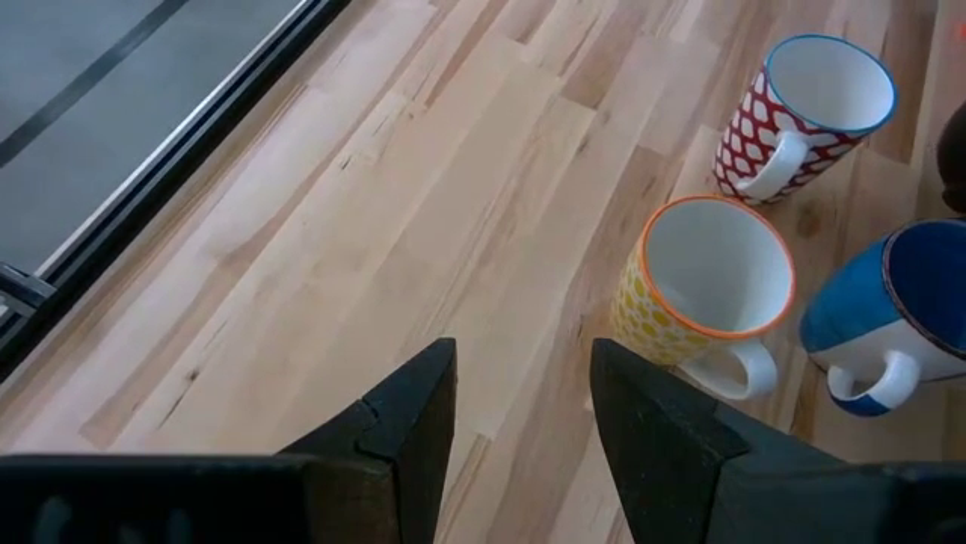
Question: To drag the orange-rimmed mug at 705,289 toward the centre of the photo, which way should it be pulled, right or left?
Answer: Left

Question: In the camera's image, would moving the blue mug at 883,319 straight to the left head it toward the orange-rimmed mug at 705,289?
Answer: Yes

